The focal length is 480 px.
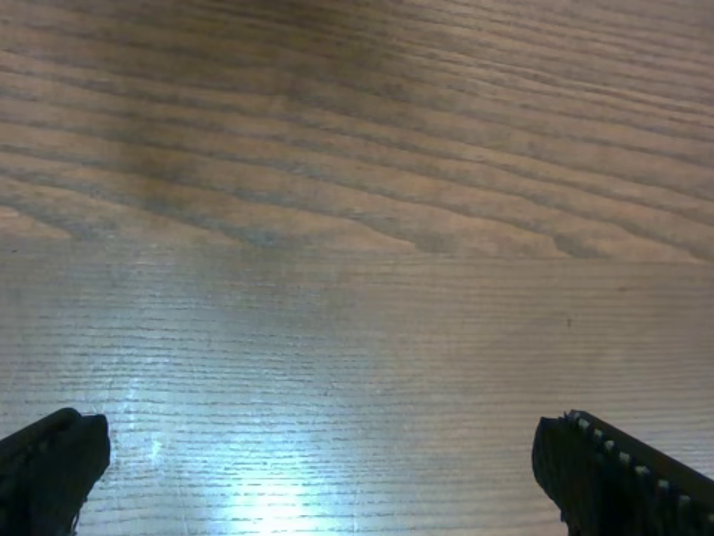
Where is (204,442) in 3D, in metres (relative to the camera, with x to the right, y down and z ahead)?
(-0.073, 0.084, 0.226)

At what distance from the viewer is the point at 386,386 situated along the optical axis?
250mm

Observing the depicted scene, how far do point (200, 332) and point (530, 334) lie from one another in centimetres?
17.5

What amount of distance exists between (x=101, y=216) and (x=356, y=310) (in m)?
0.125

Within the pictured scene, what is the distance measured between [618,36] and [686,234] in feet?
0.394

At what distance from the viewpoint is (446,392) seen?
0.261 metres

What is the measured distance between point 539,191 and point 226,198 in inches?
6.40

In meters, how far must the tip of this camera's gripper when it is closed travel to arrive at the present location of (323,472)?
0.167

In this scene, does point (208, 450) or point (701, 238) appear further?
point (701, 238)

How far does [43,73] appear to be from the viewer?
190 mm

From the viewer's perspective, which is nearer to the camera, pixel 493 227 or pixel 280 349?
pixel 280 349

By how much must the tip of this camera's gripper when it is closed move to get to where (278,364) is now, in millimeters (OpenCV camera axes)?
(-31, 13, 138)

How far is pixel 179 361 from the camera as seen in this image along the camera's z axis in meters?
0.219

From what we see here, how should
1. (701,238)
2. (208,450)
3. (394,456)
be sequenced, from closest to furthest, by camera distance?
1. (208,450)
2. (394,456)
3. (701,238)

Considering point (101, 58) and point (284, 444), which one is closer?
point (101, 58)

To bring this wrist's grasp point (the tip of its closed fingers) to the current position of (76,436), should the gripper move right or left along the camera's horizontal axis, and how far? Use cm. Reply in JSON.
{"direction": "left", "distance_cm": 4.4}

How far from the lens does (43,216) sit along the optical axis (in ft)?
0.642

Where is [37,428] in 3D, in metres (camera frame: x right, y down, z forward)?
(-0.053, 0.026, 0.075)

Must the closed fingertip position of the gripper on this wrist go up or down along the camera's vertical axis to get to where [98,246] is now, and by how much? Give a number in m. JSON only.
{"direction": "up", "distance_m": 0.043}

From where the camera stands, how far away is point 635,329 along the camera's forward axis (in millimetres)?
292

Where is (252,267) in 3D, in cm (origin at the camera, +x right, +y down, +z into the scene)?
(-4.9, 0.0, 22.4)

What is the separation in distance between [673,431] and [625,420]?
0.038 metres

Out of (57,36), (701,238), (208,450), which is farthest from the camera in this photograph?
(701,238)

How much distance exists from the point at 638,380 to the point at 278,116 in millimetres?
256

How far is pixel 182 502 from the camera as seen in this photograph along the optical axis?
22.6 cm

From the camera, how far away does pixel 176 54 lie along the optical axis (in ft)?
0.669

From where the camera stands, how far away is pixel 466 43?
0.242 m
